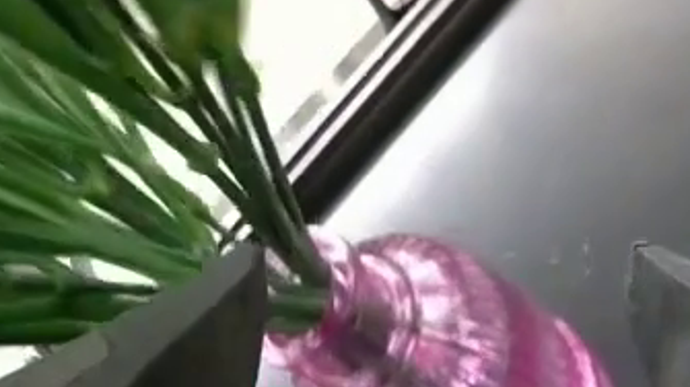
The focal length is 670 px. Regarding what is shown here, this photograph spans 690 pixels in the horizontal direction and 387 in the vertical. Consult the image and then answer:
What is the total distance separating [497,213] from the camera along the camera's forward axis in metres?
0.271

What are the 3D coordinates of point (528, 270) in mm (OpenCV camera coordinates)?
(70, 29, 252)

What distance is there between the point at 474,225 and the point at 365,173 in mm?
69

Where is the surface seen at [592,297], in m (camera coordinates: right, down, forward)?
(0.088, 0.037, 0.234)

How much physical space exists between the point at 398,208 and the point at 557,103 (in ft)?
0.275

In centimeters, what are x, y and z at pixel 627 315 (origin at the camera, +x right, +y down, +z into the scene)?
(9.6, 4.2, 22.4)

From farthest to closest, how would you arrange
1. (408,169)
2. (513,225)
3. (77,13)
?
(408,169)
(513,225)
(77,13)

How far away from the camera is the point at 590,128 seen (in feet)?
0.861

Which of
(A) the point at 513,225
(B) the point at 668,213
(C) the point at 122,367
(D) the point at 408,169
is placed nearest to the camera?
(C) the point at 122,367

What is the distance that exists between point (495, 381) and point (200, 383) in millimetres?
79

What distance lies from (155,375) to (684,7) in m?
0.264

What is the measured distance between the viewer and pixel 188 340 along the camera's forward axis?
0.077 meters

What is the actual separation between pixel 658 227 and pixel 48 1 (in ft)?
0.686

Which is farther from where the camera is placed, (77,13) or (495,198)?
(495,198)

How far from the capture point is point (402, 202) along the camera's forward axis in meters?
0.303

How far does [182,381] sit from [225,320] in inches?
0.50

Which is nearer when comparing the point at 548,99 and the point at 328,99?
the point at 548,99

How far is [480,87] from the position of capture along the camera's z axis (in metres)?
0.305

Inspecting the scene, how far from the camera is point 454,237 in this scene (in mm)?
279

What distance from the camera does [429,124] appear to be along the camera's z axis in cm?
31.5

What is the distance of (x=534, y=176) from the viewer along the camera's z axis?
26.9 centimetres

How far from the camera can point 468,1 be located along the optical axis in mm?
324
